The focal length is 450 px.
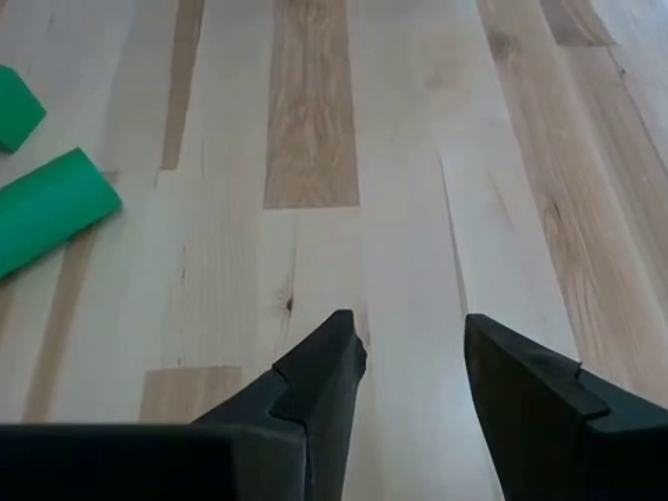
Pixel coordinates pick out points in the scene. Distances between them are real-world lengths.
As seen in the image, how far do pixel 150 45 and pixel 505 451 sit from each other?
0.942 feet

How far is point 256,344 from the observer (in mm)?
188

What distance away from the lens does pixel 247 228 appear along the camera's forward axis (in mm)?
214

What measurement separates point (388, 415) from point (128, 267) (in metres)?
0.129

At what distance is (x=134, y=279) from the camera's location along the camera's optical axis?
0.203 metres

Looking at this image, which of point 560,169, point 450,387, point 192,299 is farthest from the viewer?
point 560,169

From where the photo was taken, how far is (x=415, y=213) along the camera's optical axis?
0.708ft

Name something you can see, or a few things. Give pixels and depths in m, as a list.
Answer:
- green cylinder (27, 213): 0.192 m

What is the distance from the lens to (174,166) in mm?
232

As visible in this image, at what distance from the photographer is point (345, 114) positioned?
0.247 meters

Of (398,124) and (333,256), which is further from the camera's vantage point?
(398,124)

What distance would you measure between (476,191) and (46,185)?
0.626 feet

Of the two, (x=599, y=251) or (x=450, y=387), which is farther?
(x=599, y=251)

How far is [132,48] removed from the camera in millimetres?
275

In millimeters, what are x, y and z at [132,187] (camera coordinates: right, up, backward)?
(-96, 31, -227)

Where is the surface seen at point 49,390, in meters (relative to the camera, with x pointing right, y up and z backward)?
(-0.109, -0.054, -0.182)

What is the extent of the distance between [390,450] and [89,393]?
0.384ft

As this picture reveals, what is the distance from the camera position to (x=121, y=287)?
20.2 cm
